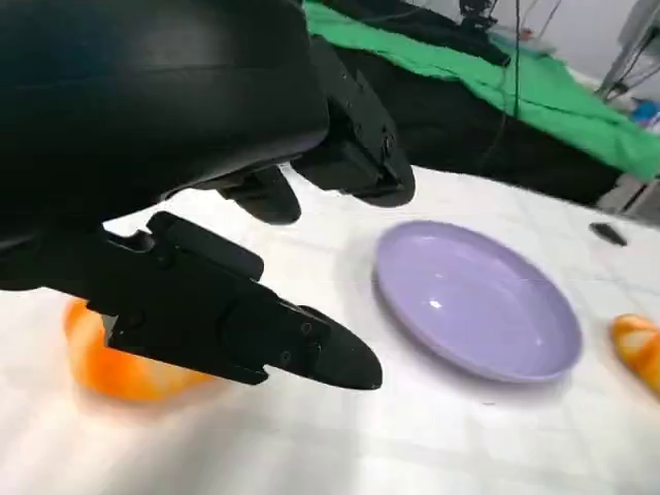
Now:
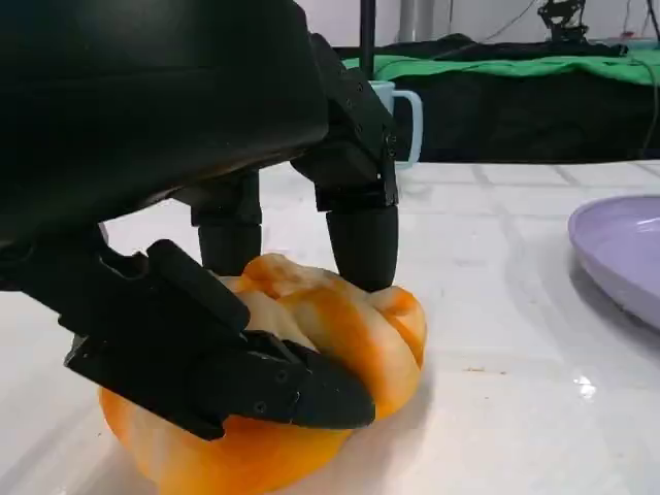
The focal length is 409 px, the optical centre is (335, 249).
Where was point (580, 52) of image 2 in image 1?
[476, 50]
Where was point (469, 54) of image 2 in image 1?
[391, 25]
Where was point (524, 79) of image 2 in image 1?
[417, 77]
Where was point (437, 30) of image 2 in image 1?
out of view
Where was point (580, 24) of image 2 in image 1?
[489, 16]
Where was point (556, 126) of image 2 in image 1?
[430, 122]
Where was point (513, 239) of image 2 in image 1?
[352, 232]
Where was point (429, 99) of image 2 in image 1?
hidden
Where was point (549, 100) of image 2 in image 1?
[430, 100]
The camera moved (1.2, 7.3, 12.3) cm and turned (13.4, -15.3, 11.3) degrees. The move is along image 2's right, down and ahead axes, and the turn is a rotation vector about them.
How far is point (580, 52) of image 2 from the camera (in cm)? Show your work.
Same point in image 1: (476, 50)
Lens distortion: small
Corrected for the turn = (476, 50) rotated by (-13.4, 15.3, -11.3) degrees = (556, 107)
Disparity in y = 107 - 52 = 55 px
Pixels from centre = 107 - 249 = -142 px
Depth = (focal length * move down - pixels from centre * move ahead) / disparity = (409 * 7.3 - (-142) * 12.3) / 55 = (2985.7 - (-1746.6)) / 55 = 4732.3 / 55 = 86.0 cm
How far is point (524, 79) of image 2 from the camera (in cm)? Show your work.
Same point in image 1: (417, 77)
Lens distortion: small
Corrected for the turn = (417, 77) rotated by (-13.4, 15.3, -11.3) degrees = (501, 149)
Disparity in y = 149 - 79 = 70 px
Pixels from centre = 149 - 249 = -100 px
Depth = (focal length * move down - pixels from centre * move ahead) / disparity = (409 * 7.3 - (-100) * 12.3) / 70 = (2985.7 - (-1230)) / 70 = 4215.7 / 70 = 60.2 cm
